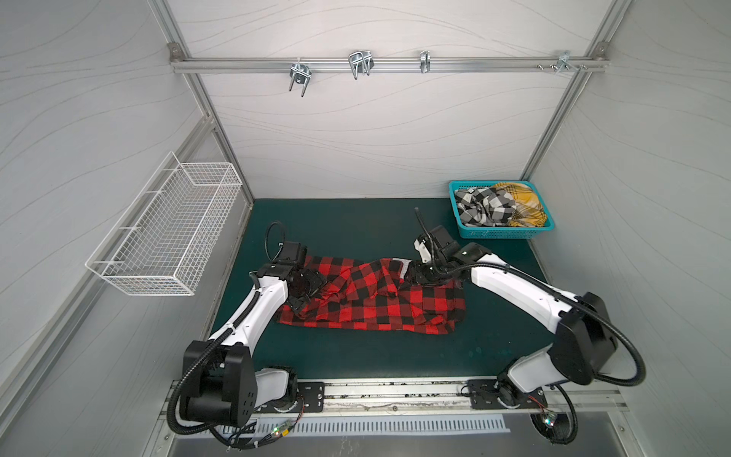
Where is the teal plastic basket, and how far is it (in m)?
(498, 210), 1.066 m
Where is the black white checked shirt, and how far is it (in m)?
(478, 206), 1.116 m
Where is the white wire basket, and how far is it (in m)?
(164, 243), 0.697 m
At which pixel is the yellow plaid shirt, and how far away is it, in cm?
(529, 211), 105.3 cm
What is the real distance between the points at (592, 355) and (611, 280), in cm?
47.3
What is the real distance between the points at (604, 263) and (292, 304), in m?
0.895
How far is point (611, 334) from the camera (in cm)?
46.5
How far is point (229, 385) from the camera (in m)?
0.404
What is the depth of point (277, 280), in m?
0.581
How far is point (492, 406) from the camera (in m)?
0.736
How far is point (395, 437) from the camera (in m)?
0.700
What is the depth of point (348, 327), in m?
0.871
